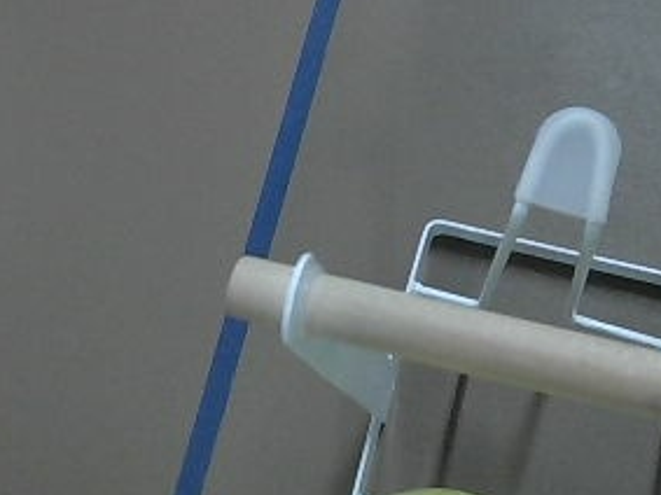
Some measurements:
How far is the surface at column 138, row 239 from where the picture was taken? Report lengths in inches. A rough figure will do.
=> Looks like 17 inches.
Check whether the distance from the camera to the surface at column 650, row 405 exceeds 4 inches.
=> yes
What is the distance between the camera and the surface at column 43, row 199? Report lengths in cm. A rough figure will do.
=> Approximately 44 centimetres.
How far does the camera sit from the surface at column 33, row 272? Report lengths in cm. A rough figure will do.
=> Around 43 centimetres.
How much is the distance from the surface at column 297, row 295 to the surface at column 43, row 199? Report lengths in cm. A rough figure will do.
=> My estimate is 24 centimetres.
